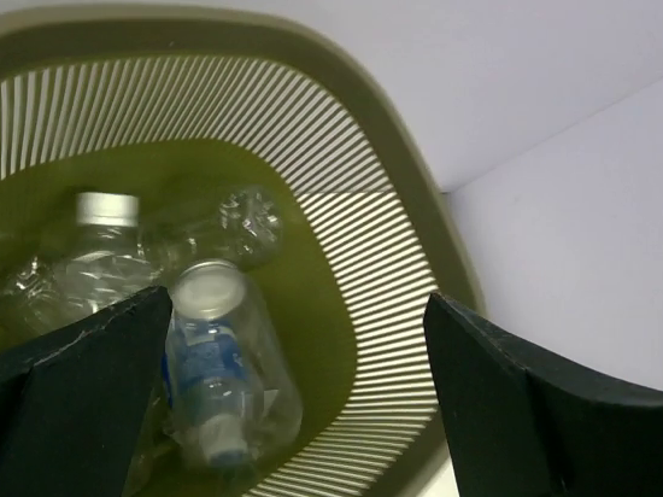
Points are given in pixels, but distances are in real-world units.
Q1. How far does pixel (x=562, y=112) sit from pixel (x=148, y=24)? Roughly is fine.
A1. approx. 56 cm

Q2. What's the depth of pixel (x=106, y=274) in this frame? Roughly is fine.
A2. approx. 31 cm

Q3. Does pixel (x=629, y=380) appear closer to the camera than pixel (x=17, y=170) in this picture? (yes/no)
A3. no

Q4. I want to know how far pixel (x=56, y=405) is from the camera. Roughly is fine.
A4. approx. 8 cm

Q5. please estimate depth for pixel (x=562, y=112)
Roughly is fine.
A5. approx. 62 cm

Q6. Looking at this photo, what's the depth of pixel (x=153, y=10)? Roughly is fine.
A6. approx. 21 cm

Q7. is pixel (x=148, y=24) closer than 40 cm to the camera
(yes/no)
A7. yes

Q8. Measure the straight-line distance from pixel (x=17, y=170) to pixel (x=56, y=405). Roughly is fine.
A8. approx. 21 cm

